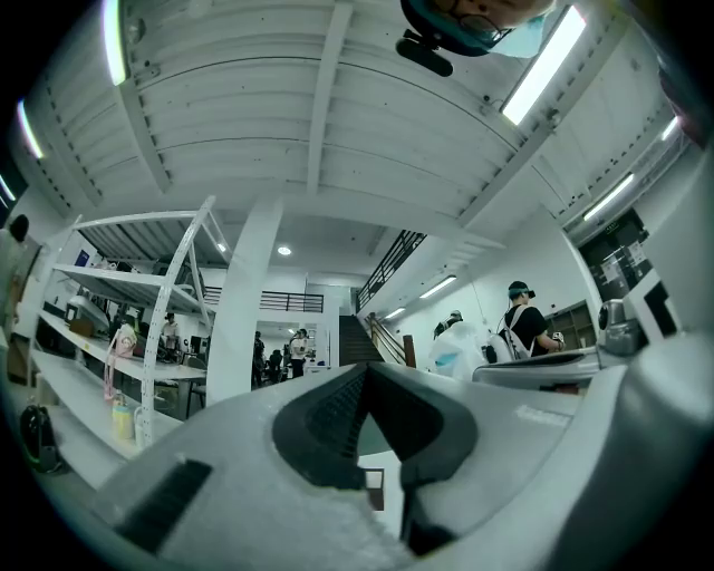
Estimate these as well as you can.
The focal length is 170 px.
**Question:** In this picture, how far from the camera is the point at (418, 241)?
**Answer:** 341.4 centimetres

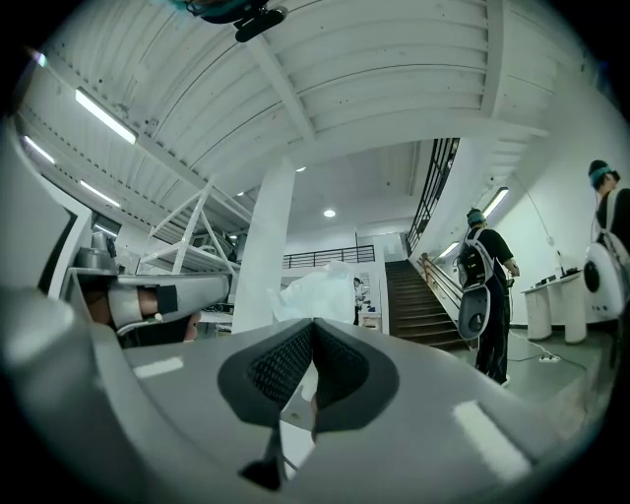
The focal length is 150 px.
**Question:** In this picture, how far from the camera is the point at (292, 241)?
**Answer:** 775.6 centimetres

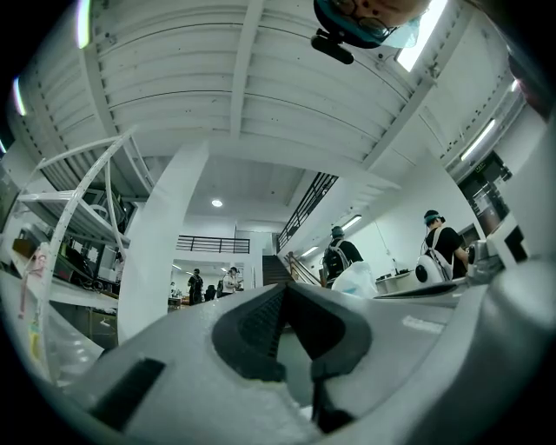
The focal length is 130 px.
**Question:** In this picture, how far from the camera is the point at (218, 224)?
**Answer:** 601.3 centimetres

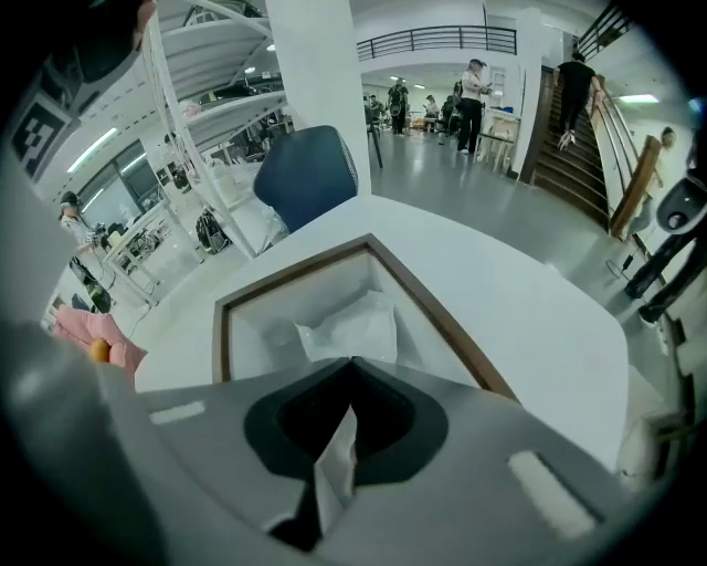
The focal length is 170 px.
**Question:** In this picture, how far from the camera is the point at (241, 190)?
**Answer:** 74.1 centimetres

